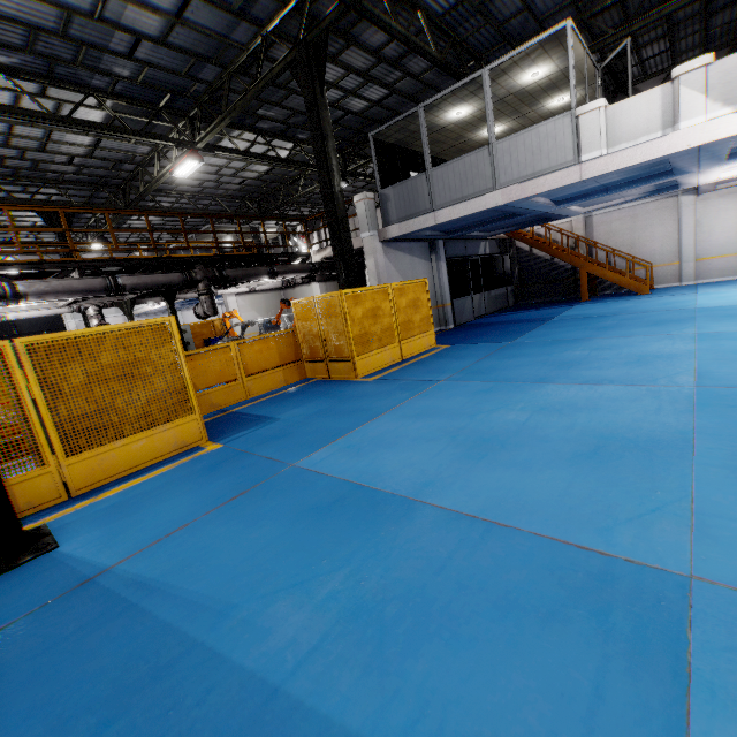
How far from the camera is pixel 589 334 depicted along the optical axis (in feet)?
32.3

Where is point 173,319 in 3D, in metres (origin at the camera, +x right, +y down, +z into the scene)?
(-3.25, -0.81, 6.13)

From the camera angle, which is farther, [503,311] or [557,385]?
[503,311]

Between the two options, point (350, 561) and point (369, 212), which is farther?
point (369, 212)

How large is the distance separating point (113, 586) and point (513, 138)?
1170cm

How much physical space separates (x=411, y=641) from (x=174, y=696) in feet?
4.53

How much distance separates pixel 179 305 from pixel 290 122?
20248 mm

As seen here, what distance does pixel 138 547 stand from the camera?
3.63m

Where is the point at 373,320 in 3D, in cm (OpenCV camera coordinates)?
(14, -129, 997)

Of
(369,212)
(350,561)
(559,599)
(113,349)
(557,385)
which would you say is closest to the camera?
(559,599)

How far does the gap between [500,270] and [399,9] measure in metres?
14.8

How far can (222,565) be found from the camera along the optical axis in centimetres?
314

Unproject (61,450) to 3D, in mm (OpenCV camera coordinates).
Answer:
(-4219, 1132, 5066)

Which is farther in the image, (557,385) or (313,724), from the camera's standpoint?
(557,385)

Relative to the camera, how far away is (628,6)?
11.2 m

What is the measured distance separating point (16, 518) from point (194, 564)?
2.20 m

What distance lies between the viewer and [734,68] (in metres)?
6.91

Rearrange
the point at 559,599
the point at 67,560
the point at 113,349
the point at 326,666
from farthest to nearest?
1. the point at 113,349
2. the point at 67,560
3. the point at 559,599
4. the point at 326,666

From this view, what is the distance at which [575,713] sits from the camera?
5.53 ft

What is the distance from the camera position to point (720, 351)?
6.47 m

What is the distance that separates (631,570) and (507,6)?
1411 cm

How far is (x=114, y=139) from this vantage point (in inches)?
531

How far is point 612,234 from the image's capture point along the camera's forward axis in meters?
18.2
